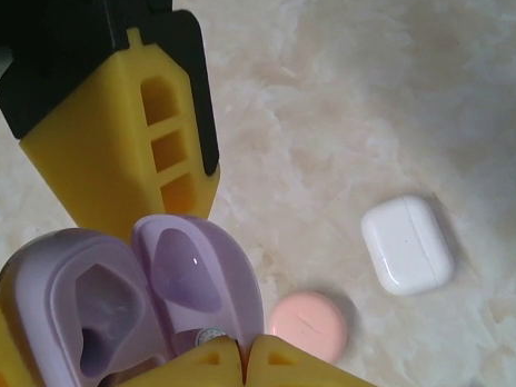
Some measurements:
Operator: left or right: which way should the white case at (407,244) move to be centred horizontally in the shot?
Robot: Left.
Operator: From this view, does the white case at (407,244) appear narrower than 8 cm?
Robot: Yes.
